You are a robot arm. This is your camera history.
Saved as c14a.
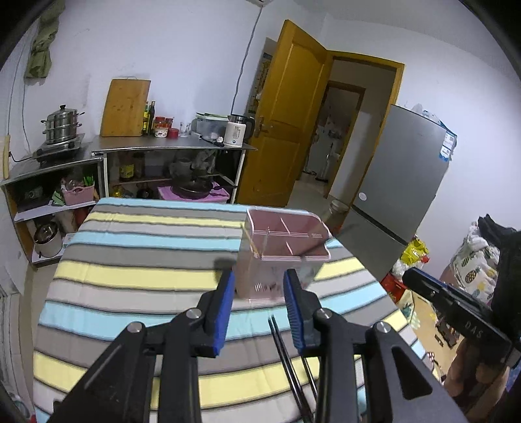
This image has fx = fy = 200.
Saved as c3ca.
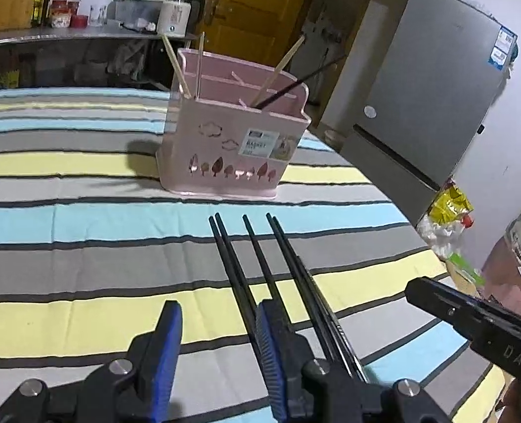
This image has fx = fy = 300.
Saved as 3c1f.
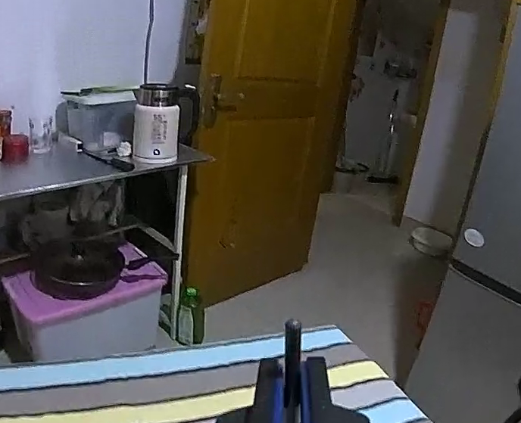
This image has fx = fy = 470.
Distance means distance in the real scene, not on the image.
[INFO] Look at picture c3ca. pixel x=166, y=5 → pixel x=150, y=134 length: 1168 mm.
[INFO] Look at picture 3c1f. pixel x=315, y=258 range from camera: 2607 mm.
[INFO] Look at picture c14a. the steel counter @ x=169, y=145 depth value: 1091 mm.
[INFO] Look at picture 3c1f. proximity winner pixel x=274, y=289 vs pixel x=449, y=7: Pixel x=274, y=289.
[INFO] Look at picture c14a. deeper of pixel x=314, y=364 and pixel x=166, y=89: Pixel x=166, y=89.
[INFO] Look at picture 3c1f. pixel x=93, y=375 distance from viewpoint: 580 mm.
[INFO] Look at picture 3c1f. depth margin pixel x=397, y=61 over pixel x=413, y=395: 2543 mm.
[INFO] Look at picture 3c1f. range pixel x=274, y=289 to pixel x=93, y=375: 1680 mm.
